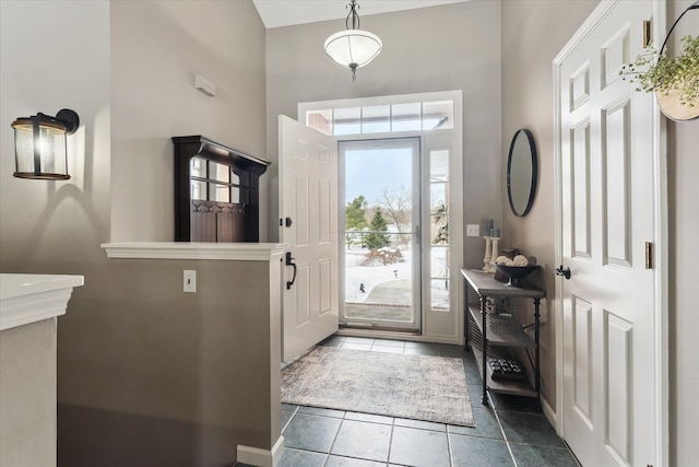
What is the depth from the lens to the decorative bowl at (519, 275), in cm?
212.7
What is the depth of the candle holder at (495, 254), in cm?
288.5
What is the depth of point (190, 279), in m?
1.706
